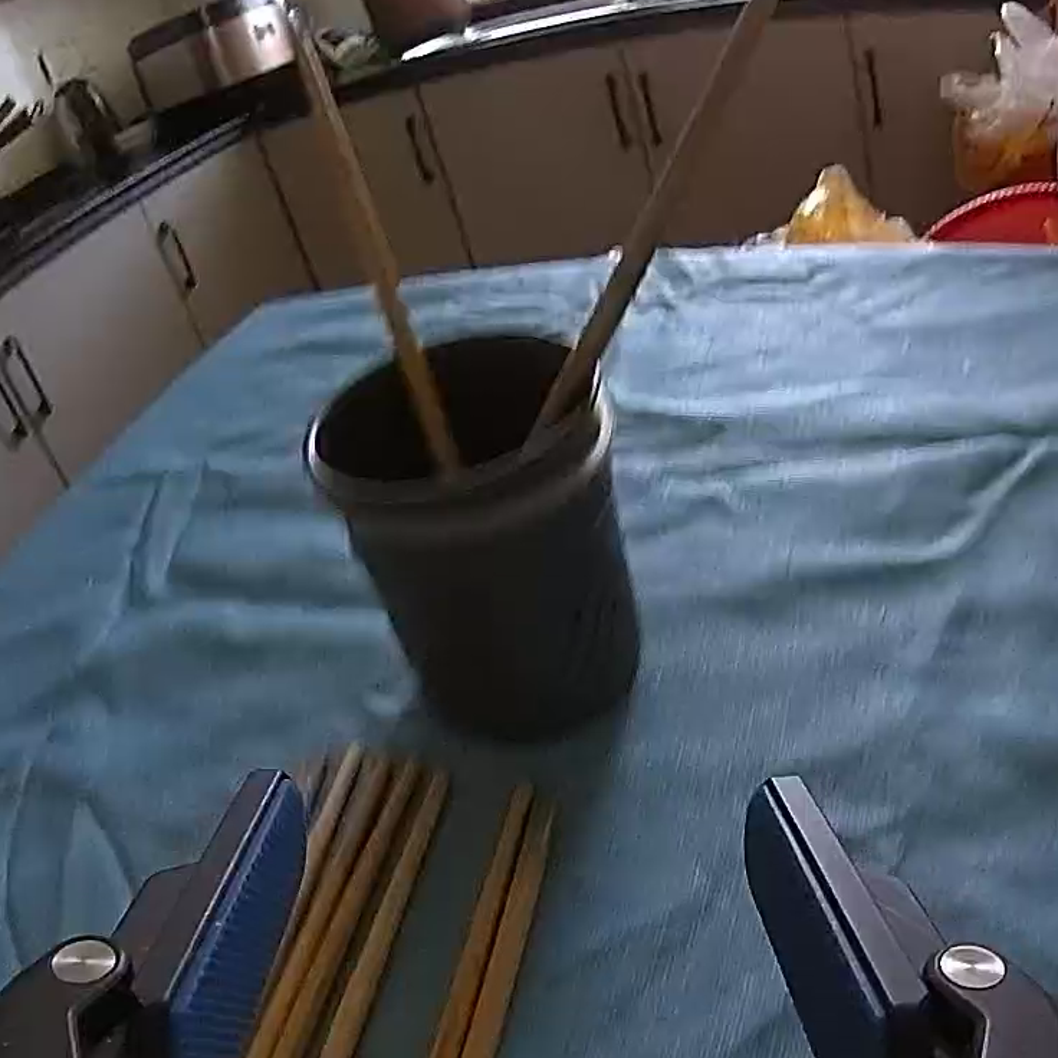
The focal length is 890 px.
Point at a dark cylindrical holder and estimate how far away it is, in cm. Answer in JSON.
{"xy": [502, 580], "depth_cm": 22.7}
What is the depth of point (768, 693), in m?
0.261
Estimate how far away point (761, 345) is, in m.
0.423
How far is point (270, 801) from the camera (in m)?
0.110
